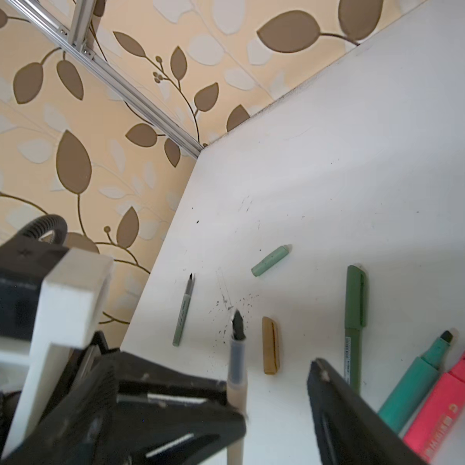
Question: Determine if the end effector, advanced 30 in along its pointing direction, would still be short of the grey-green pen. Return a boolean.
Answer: False

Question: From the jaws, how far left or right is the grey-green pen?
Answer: Left by 1.7 in

